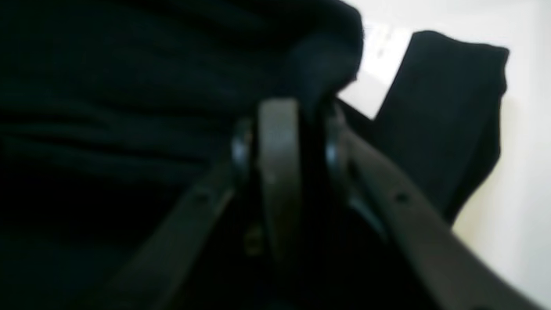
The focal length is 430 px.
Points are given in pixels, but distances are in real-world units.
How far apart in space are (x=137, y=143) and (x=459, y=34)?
5.65 inches

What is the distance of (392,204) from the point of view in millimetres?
79

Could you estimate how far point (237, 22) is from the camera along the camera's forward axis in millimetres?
146

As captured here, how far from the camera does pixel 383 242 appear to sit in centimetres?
7.6

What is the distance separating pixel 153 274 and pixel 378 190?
44 mm

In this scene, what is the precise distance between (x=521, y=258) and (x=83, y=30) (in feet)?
0.612

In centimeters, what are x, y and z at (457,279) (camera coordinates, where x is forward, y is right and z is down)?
(6.0, 2.7, 1.8)

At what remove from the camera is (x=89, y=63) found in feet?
0.469

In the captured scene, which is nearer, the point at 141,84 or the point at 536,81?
the point at 141,84

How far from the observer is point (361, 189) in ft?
0.287

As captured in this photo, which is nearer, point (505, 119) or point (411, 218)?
point (411, 218)

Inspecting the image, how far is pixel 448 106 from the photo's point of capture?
0.157 m

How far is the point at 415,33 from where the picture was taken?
6.79 inches

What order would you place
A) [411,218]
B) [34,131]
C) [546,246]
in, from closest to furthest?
[411,218], [34,131], [546,246]

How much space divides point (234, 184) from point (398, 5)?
0.438ft

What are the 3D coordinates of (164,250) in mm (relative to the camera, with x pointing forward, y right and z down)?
(72, -18, 16)

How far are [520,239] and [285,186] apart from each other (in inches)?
5.01

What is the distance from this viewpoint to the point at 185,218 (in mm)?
80

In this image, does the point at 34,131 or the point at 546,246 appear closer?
the point at 34,131

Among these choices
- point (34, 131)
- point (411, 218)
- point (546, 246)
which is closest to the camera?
point (411, 218)

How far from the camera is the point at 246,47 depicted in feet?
0.488

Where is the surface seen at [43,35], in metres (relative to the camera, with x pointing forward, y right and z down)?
(0.144, -0.074, -0.038)

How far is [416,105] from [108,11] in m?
0.112
